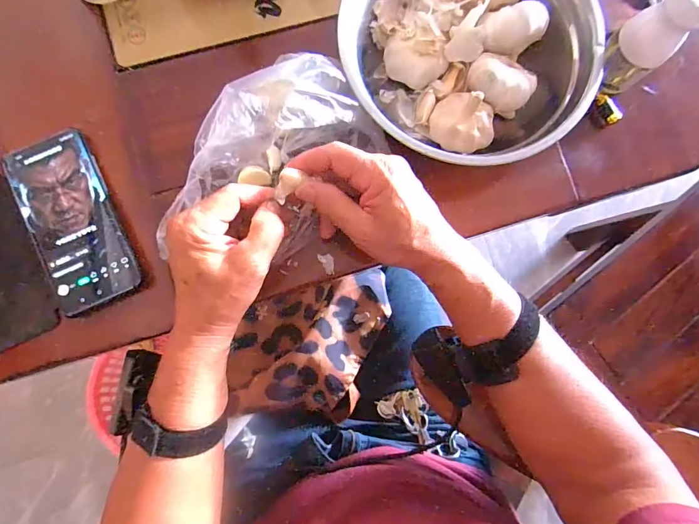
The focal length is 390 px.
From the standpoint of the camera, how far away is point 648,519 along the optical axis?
0.252 meters

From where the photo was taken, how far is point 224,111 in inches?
11.66

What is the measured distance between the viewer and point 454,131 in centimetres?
35.4

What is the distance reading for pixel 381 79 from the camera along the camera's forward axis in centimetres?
39.2

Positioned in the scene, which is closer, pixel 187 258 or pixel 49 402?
pixel 187 258

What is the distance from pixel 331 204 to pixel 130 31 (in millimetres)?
285

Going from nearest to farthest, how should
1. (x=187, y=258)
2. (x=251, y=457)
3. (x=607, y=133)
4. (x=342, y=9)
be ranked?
1. (x=187, y=258)
2. (x=342, y=9)
3. (x=607, y=133)
4. (x=251, y=457)

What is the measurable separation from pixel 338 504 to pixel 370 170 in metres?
0.317

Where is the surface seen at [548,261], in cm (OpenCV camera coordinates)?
(57.4, 0.0, 112.2)

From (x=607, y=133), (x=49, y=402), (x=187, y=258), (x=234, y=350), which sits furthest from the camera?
(x=49, y=402)

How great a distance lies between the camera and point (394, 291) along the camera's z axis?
21.67 inches

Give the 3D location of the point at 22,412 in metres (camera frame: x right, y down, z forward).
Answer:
(-0.843, 0.388, 1.003)

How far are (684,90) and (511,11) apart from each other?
0.226 meters

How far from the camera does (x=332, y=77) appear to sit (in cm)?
31.5

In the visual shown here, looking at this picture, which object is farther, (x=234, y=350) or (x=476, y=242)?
(x=476, y=242)

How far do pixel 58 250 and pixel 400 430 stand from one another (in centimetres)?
43.3

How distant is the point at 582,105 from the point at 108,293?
44.5 cm

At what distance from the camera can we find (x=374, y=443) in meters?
0.475

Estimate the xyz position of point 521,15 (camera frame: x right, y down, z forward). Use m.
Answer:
(0.152, -0.219, 0.345)

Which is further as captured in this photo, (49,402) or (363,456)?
(49,402)

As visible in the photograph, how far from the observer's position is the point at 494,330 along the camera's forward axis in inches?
12.62

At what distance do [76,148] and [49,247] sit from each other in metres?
0.093

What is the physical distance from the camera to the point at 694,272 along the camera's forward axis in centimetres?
68.2
